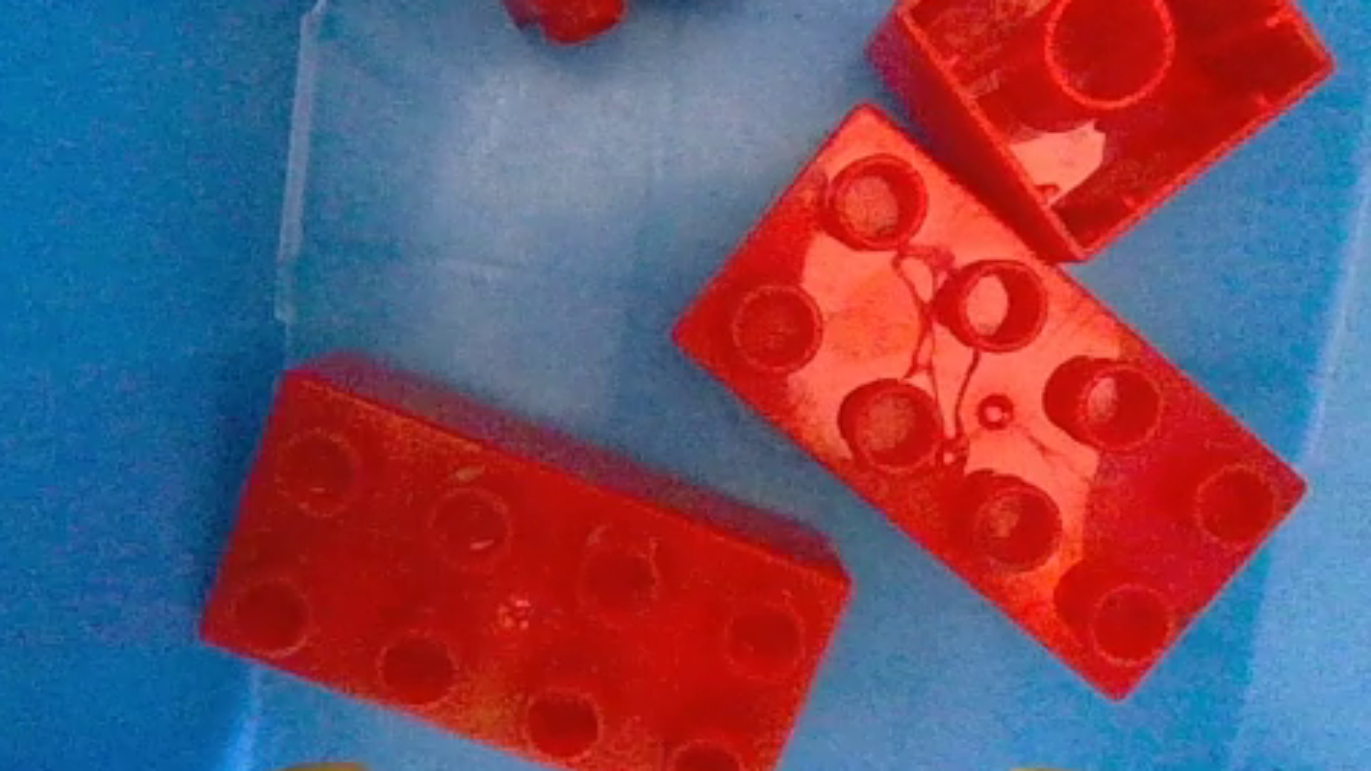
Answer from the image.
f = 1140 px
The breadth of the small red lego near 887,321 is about 0.031 meters.
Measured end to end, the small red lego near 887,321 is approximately 0.063 meters.
